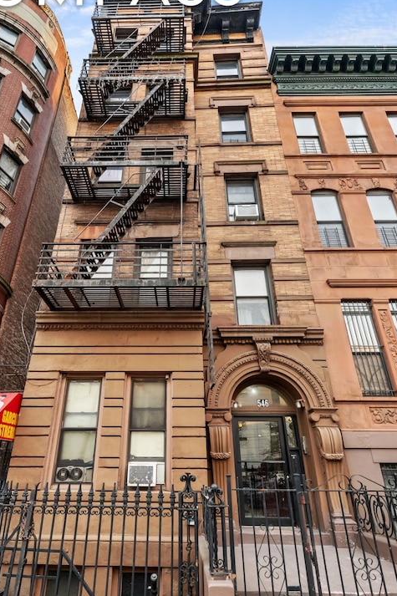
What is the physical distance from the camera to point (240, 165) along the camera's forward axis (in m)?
13.6

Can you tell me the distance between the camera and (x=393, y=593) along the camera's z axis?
4930mm

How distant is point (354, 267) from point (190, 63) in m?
11.1

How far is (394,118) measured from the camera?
53.1 ft

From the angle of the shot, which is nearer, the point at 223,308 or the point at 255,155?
the point at 223,308

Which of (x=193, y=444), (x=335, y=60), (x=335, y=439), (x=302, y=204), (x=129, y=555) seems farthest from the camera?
(x=335, y=60)

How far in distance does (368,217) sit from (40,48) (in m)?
18.2

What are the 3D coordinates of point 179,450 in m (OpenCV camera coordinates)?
(-0.41, 3.22, 7.30)

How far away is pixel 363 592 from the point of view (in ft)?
15.7

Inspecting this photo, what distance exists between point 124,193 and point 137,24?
34.9 feet

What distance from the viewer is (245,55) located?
17516 mm

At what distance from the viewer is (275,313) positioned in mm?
10849

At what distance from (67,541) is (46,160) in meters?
17.7

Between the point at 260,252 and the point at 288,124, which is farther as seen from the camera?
the point at 288,124

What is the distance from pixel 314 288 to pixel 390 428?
171 inches

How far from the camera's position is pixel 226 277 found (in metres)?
11.1

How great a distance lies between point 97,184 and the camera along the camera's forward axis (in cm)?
1141

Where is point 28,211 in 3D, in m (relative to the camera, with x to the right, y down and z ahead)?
(-7.57, -3.77, 15.89)

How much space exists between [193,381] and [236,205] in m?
7.02

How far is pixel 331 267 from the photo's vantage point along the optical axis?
11764 millimetres

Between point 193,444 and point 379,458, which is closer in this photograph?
point 193,444

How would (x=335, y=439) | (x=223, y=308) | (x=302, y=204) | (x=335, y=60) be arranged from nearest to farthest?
(x=335, y=439) → (x=223, y=308) → (x=302, y=204) → (x=335, y=60)

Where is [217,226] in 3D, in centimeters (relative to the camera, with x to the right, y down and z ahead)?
(59, -225, 1207)
